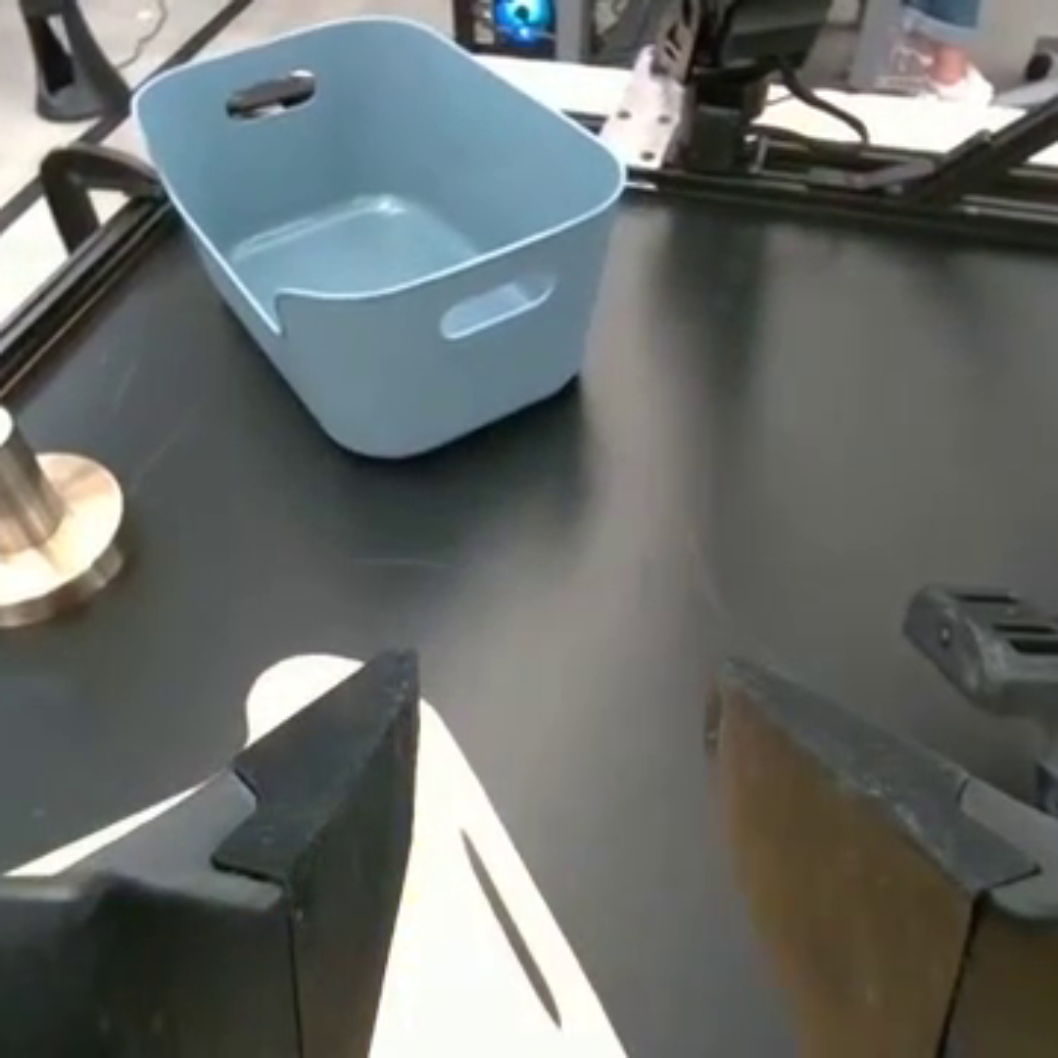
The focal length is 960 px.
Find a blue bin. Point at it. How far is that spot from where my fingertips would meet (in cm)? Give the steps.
Where the fingertips would meet: pixel (564, 706), depth ~ 11.0 cm
Blue bin: pixel (392, 195), depth ~ 69.2 cm
Forward = object depth - fingertip depth = 69.2 - 11.0 = 58.2 cm
Right of the fingertips ~ -7.1 cm
Down from the fingertips ~ -27.0 cm
Straight-line distance = sqrt(forward**2 + right**2 + down**2) = sqrt(58.2**2 + (-7.1)**2 + (-27.0)**2) = 64.5 cm
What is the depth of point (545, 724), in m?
0.421
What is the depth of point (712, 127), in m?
0.661
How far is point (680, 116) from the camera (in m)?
0.691
